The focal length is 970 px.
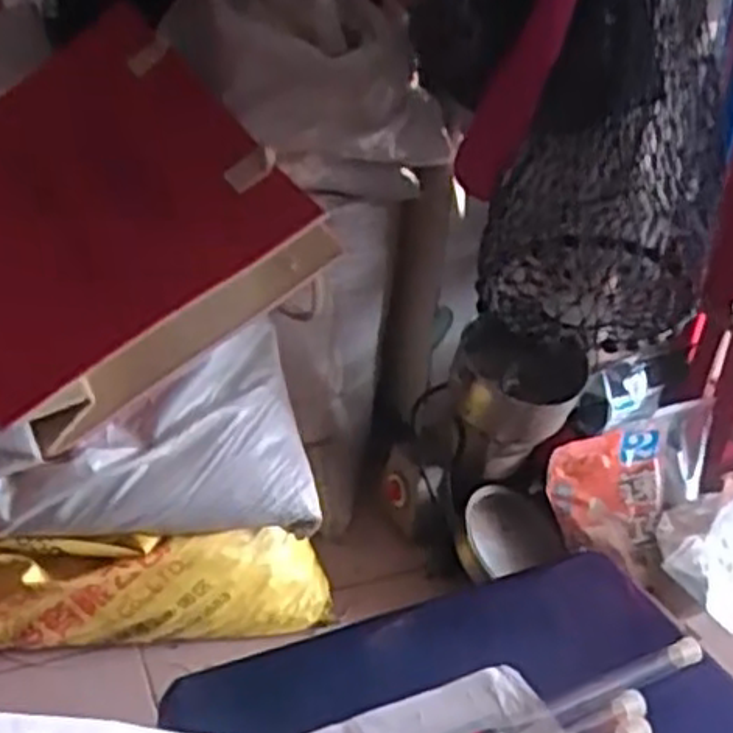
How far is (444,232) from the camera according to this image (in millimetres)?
1159

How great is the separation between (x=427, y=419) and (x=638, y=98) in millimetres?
446

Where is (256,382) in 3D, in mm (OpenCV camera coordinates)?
(-117, 17, 1035)

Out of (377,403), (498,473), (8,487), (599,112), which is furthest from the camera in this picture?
(377,403)

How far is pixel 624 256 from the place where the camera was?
1125 mm

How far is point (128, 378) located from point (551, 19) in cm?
57.1

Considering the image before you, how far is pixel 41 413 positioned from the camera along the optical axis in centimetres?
89.5

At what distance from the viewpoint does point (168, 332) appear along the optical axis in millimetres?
909

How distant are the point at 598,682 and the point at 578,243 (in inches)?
27.72

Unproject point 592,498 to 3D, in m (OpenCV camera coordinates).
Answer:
(0.270, 0.158, 1.142)

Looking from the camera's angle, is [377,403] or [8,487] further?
[377,403]

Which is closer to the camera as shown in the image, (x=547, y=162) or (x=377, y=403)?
(x=547, y=162)

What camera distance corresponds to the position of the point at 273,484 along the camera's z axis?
3.247 feet

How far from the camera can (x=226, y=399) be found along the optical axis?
99.4cm

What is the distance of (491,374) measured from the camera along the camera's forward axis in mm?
1161

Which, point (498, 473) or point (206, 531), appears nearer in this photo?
point (206, 531)

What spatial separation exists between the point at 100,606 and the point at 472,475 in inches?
16.88

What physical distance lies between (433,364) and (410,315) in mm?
84

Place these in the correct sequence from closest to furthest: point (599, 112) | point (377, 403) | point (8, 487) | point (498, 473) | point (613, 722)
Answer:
point (613, 722) → point (8, 487) → point (599, 112) → point (498, 473) → point (377, 403)

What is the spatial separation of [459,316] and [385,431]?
0.631ft

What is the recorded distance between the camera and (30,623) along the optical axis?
0.947m

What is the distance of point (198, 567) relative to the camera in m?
0.974

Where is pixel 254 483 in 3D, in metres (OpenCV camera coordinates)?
(-0.113, 0.119, 0.981)
